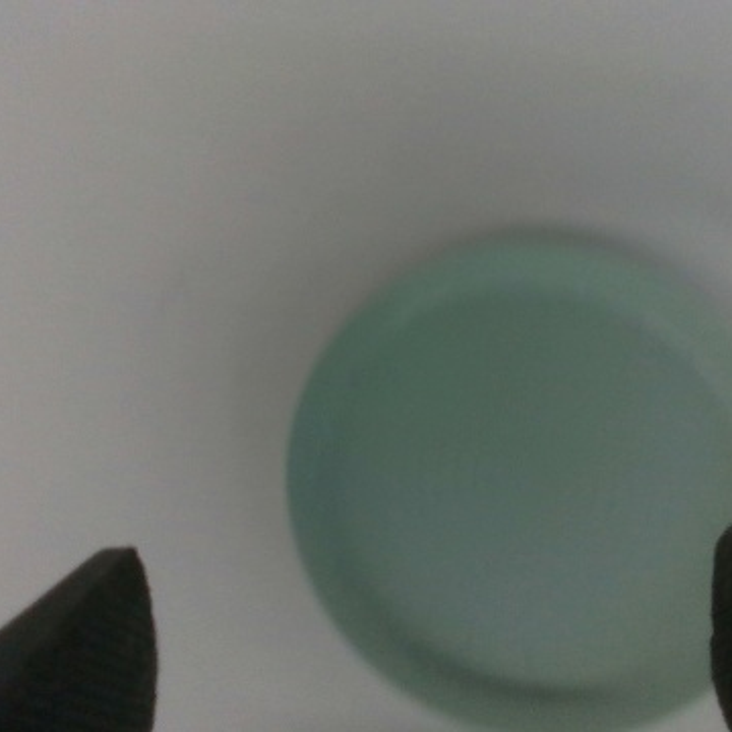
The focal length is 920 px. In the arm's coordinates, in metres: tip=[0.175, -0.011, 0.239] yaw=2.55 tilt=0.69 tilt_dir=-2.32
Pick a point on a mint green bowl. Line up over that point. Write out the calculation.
Mint green bowl: pixel (543, 478)
Going straight down, the gripper lands at: (356, 646)
Offset right in the picture ~ 0.072 m
Offset up in the picture ~ 0.059 m
Picture right, in the arm's axes = (cos(yaw), sin(yaw)) = (cos(2.55), sin(2.55)) = (-0.830, 0.558)
Picture up, in the arm's axes = (-sin(yaw), cos(yaw)) = (-0.558, -0.830)
Move = offset right * picture right + offset up * picture up = 0.072 * (-0.830, 0.558) + 0.059 * (-0.558, -0.830) = (-0.093, -0.009) m
Goal = tip + move = (0.175, -0.011) + (-0.093, -0.009) = (0.082, -0.020) m
Length of the move = sqrt((-0.093)**2 + (-0.009)**2) = 0.093 m
Already lined up (within 0.02 m)? 0.093 >= 0.02, so no
